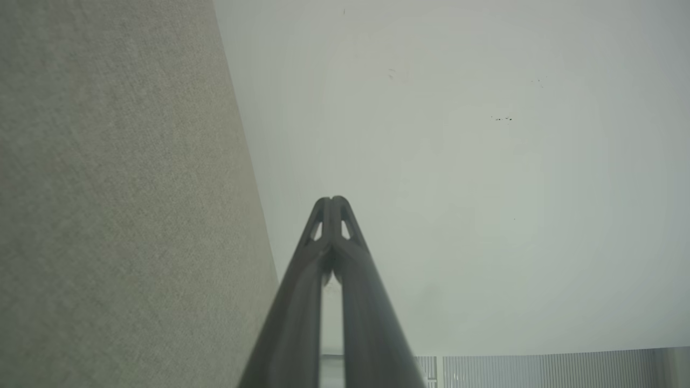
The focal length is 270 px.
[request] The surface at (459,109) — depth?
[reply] 56.3 cm.
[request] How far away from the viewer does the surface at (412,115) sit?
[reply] 57.5 cm.
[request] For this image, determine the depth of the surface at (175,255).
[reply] 21.1 cm.
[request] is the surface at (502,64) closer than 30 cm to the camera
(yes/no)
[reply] No.
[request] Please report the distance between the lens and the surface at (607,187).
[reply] 66.4 cm.
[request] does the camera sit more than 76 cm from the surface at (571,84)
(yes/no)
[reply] No.
